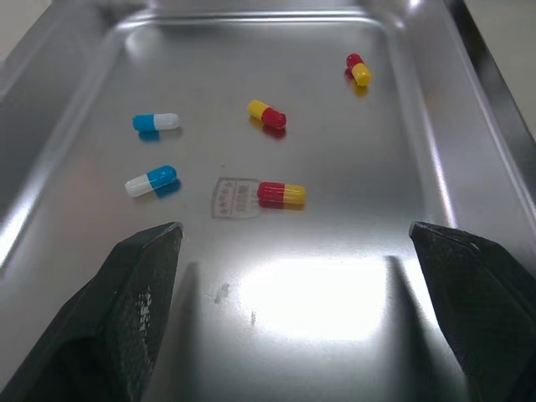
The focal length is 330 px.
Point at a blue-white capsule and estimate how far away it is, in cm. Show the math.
Position in the image: (162, 176)
Opposite edges: (126, 190), (175, 171)
Span in the image = √((175 - 126)² + (190 - 171)²) = 53 px
Real span ≈ 2.1 cm
Depth = focal length · real span / span in the image = 330 · 2.1 / 53 = 13.1 cm
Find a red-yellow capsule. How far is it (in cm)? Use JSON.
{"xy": [362, 74], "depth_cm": 15.8}
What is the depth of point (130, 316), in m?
0.063
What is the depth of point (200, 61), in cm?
18.6
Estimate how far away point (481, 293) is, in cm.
6.9
